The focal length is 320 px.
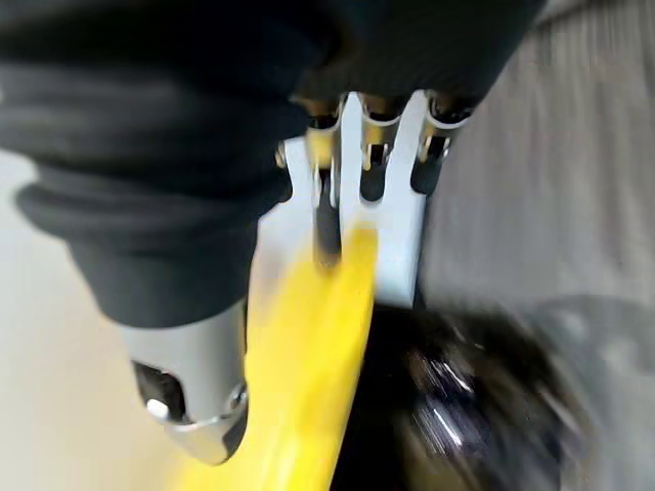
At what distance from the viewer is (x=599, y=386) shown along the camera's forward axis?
0.494 m

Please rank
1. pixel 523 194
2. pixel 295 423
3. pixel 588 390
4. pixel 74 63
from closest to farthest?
pixel 74 63 → pixel 295 423 → pixel 588 390 → pixel 523 194

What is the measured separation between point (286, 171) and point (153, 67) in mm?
28

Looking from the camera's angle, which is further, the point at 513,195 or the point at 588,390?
the point at 513,195

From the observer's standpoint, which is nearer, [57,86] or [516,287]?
[57,86]

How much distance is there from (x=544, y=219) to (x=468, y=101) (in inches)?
27.36

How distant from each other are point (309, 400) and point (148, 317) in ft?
0.433

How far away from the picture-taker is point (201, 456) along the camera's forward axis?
0.070 metres

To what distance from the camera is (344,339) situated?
17.6 centimetres

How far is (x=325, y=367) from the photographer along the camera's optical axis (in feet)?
0.567

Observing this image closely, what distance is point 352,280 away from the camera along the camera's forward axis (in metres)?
0.187

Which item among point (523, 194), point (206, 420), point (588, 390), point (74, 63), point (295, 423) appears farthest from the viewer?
point (523, 194)

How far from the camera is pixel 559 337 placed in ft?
1.810

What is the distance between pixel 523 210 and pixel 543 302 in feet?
0.664

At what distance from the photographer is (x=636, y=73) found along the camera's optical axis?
0.626 meters

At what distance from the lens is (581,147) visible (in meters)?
0.644

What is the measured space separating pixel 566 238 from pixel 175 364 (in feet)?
2.419

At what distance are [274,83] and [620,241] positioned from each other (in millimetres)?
728

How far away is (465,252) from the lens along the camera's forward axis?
2.366 feet

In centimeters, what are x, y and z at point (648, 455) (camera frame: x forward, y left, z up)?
(42.9, -46.0, -26.8)

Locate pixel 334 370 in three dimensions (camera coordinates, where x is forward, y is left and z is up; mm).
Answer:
(172, -11, -59)

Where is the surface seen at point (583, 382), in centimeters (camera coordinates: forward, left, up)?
(50.8, -42.6, -19.2)
